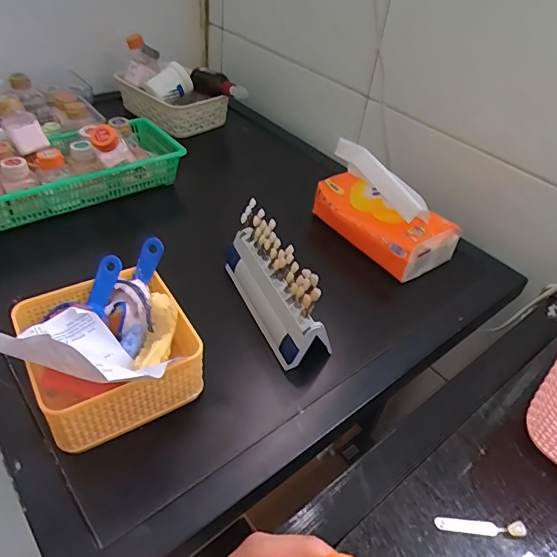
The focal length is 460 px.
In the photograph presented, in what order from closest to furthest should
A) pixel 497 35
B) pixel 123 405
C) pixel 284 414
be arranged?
pixel 123 405
pixel 284 414
pixel 497 35

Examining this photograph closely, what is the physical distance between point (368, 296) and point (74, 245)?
460mm

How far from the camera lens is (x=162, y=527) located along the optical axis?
0.355 meters

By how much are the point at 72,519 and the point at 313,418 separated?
0.691ft

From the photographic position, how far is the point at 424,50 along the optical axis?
75.1 centimetres

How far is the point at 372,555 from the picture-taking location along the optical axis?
0.924 feet

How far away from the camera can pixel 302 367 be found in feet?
1.557

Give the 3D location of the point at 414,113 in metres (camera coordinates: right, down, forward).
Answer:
(0.223, -0.270, 0.762)

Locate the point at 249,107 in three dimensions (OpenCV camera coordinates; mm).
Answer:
(-58, -338, 918)

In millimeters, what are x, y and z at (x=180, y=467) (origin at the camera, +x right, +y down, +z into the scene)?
(-82, 157, 387)

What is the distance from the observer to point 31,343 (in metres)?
0.349

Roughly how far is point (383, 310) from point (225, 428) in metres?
0.291

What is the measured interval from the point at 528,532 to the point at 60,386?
14.29 inches

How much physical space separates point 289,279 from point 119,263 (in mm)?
169

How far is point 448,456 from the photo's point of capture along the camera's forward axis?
334 millimetres

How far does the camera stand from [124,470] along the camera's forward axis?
1.266 ft

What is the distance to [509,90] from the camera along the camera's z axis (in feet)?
2.725

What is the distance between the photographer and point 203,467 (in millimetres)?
387

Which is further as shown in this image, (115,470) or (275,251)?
(275,251)

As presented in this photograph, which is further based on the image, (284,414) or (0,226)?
(0,226)

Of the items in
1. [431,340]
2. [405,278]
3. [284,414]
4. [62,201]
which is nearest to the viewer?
[284,414]

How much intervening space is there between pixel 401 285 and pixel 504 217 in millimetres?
439

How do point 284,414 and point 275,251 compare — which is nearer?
point 284,414
